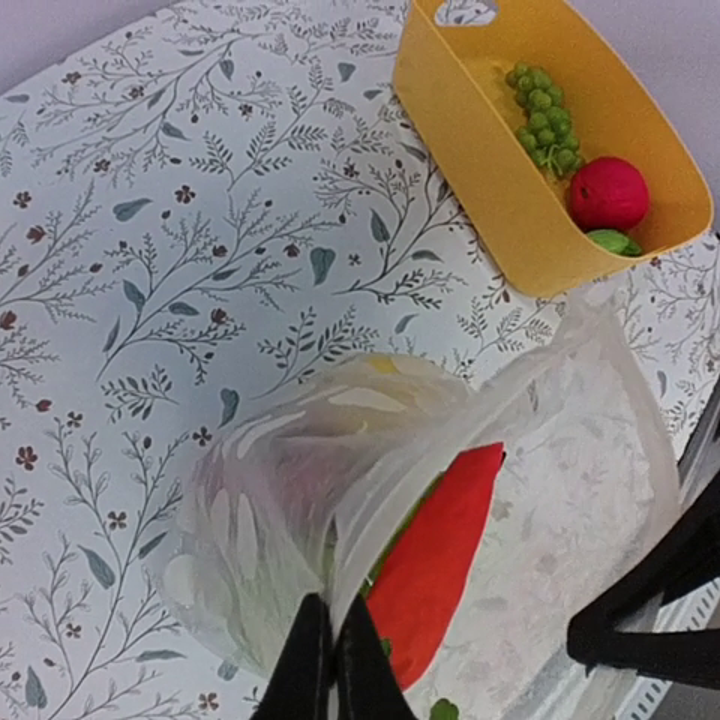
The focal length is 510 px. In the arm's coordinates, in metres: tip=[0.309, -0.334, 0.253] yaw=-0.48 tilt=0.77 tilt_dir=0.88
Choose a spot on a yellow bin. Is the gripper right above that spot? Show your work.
Yellow bin: at (453, 93)
Going straight down, the gripper lands at: (259, 541)
Gap right in the image ≈ 0.130 m
Gap up in the image ≈ 0.325 m
Image right, in the arm's axes = (cos(yaw), sin(yaw)) = (cos(-0.48), sin(-0.48)) = (0.887, -0.462)
Image up, in the arm's axes = (-sin(yaw), cos(yaw)) = (0.462, 0.887)
Move = gap right × image right + gap up × image up = 0.130 × (0.887, -0.462) + 0.325 × (0.462, 0.887) = (0.265, 0.228) m
Goal = tip + move = (0.309, -0.334) + (0.265, 0.228) = (0.574, -0.106) m
Length of the move = √(0.265² + 0.228²) = 0.350 m
Lined up (within 0.02 m)? 0.350 ≥ 0.02, so no
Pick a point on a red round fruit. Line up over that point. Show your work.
Red round fruit: at (608, 191)
Going straight down, the gripper lands at: (259, 541)
Gap right in the image ≈ 0.294 m
Gap up in the image ≈ 0.283 m
Image right, in the arm's axes = (cos(yaw), sin(yaw)) = (cos(-0.48), sin(-0.48)) = (0.887, -0.462)
Image up, in the arm's axes = (-sin(yaw), cos(yaw)) = (0.462, 0.887)
Move = gap right × image right + gap up × image up = 0.294 × (0.887, -0.462) + 0.283 × (0.462, 0.887) = (0.392, 0.115) m
Goal = tip + move = (0.309, -0.334) + (0.392, 0.115) = (0.701, -0.219) m
Length of the move = √(0.392² + 0.115²) = 0.409 m
Lined up before moving (within 0.02 m)? 0.409 ≥ 0.02, so no
